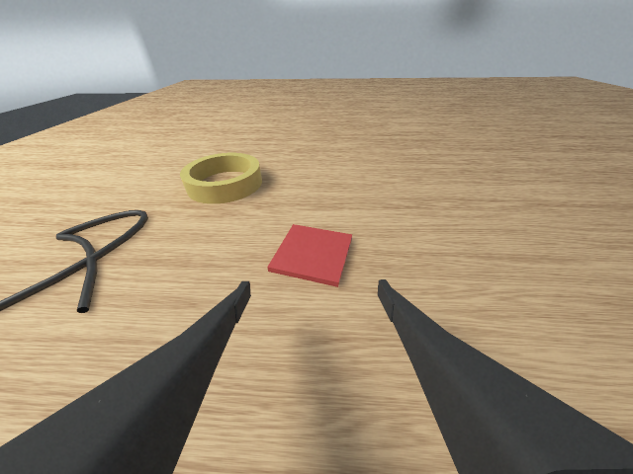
### which one closer to camera, the tile at column 312, row 255 or the surface at column 333, row 100?
The tile at column 312, row 255.

### which one closer to camera, the surface at column 537, row 315 or the surface at column 34, row 269?
The surface at column 537, row 315.

### which one closer to camera, the surface at column 276, row 205 or the surface at column 369, row 158?
The surface at column 276, row 205.

### which one closer to camera, the surface at column 336, row 124 or the surface at column 286, row 181?
The surface at column 286, row 181.

